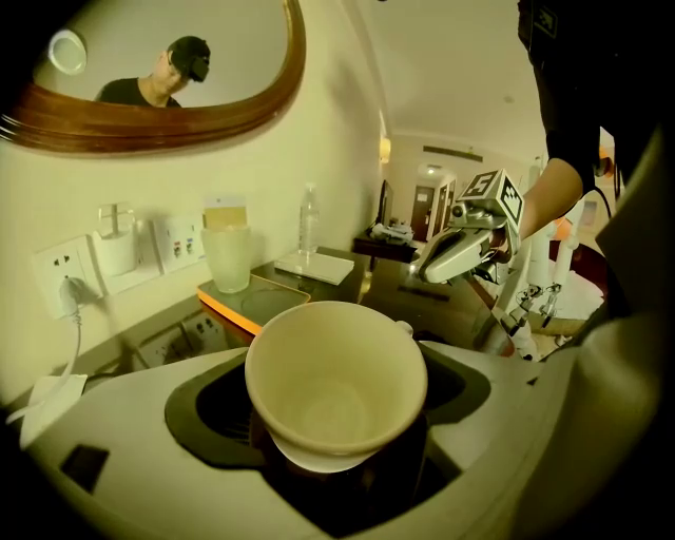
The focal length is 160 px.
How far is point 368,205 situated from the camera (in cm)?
159.9

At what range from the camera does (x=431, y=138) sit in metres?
2.995

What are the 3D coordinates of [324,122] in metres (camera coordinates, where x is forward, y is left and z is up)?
(0.512, 0.036, 0.591)

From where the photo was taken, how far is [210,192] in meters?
0.238

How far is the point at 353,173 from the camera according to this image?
38.27 inches

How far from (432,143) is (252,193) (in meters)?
4.875

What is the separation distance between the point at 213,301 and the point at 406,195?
15.411 ft

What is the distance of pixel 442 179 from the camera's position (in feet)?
11.140

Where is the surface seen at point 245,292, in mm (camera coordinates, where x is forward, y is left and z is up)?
(235, 140, -38)

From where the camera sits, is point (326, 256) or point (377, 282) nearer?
point (377, 282)

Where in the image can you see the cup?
(335, 379)

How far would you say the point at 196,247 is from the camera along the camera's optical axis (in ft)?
0.771

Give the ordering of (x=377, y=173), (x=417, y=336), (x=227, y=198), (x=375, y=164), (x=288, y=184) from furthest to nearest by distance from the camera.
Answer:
1. (x=377, y=173)
2. (x=375, y=164)
3. (x=288, y=184)
4. (x=227, y=198)
5. (x=417, y=336)

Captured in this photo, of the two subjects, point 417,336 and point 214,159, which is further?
point 214,159

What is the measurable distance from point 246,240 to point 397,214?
4538 millimetres

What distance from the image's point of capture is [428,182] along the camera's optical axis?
3576mm

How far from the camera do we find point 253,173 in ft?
1.037

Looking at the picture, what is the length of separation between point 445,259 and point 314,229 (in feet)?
1.360
